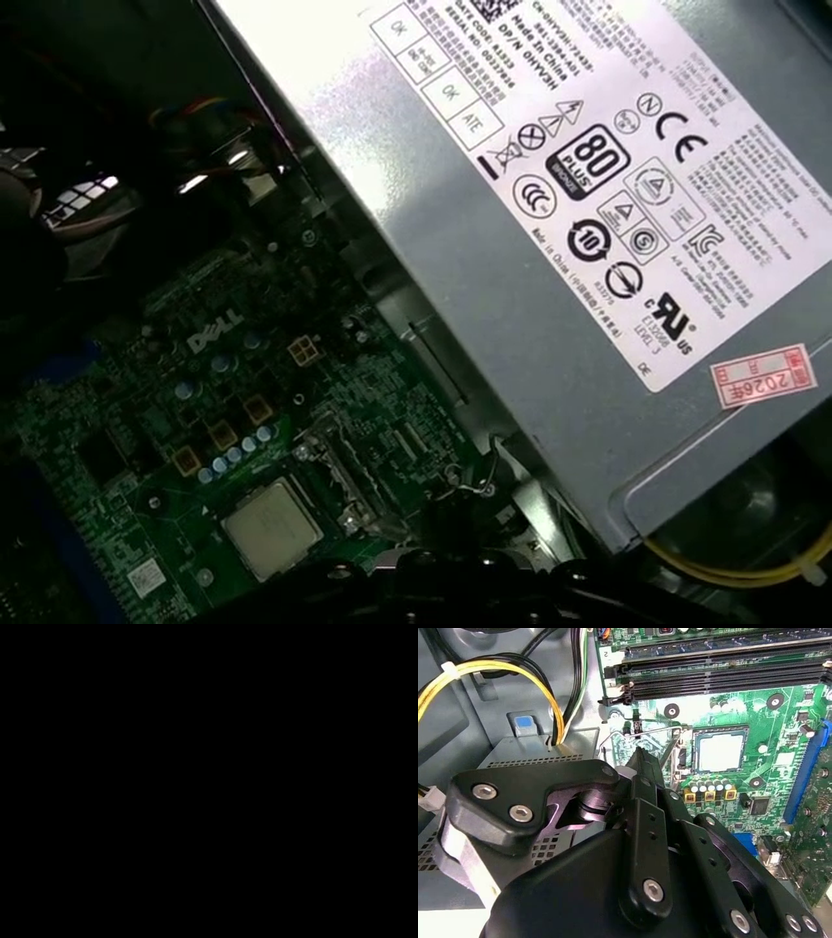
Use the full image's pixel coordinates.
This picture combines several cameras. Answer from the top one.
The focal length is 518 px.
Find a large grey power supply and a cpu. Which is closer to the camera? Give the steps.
Large grey power supply: pixel (585, 234), depth ≈ 8.2 cm
Cpu: pixel (271, 527), depth ≈ 21.0 cm
Compare the depths: 8.2 < 21.0
Closer: large grey power supply
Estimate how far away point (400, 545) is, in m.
0.213
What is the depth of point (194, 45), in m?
0.140
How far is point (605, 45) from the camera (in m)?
0.085
